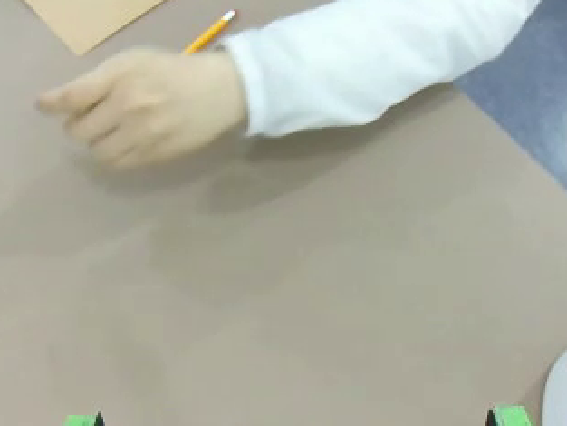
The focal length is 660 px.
From the lens, the surface at [259, 158] is about 0.549m away.
Relative to the camera, the surface at [500, 189] sits at a depth of 0.561m.
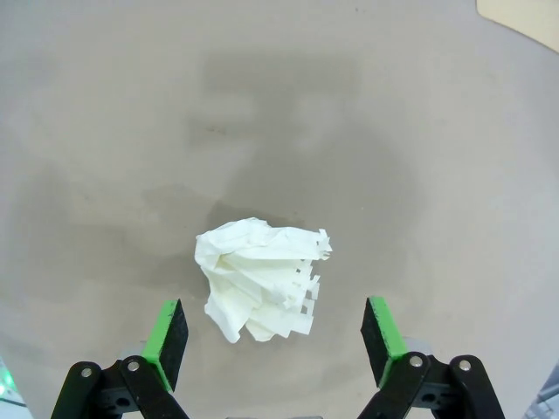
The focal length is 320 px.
From the lens, the surface at [393, 78] is about 0.151m away.
Relative to the camera, the surface at [477, 370] sits at a depth of 0.078m.
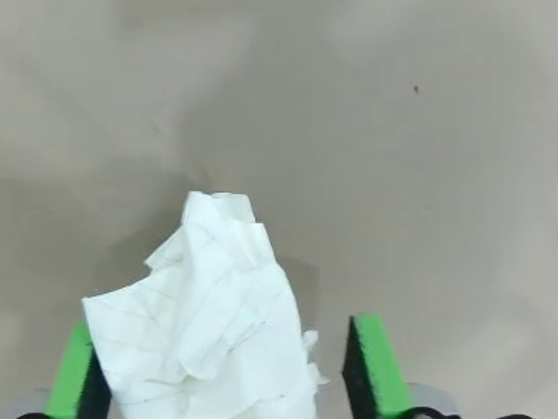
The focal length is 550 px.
From the lens, the surface at [436, 150] is about 0.150m away.
Relative to the camera, the surface at [517, 184] sits at a depth of 0.155m.
